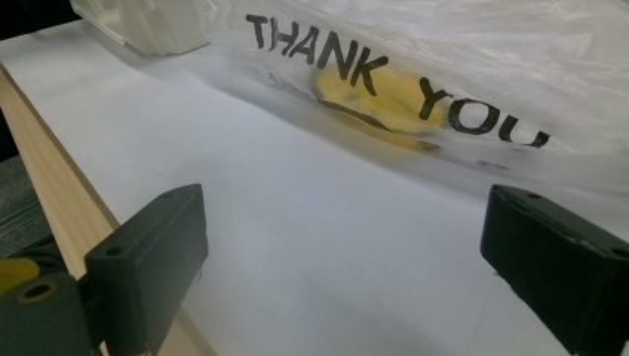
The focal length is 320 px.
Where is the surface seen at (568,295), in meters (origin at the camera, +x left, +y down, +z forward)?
(-0.055, 0.025, 0.068)

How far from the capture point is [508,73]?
0.528 ft

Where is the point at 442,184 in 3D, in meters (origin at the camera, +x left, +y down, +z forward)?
(-0.076, 0.003, 0.189)

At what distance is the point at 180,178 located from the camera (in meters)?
0.216

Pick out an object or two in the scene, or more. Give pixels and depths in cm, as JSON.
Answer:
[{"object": "bag", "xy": [416, 89], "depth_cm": 19.4}]

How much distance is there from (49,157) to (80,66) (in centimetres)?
16.4

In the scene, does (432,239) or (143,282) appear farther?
(432,239)

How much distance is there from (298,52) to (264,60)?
39mm

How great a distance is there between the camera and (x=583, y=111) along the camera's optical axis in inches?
5.83

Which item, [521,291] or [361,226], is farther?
[361,226]

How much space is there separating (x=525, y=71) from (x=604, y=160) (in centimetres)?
5.6

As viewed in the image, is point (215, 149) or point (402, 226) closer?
point (402, 226)

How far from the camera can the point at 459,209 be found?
175 mm

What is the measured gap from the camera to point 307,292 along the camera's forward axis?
151 mm

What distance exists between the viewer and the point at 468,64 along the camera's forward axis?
169 millimetres

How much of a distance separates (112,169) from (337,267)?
180mm

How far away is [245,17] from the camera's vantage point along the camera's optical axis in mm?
262

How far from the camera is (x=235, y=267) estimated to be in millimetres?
164
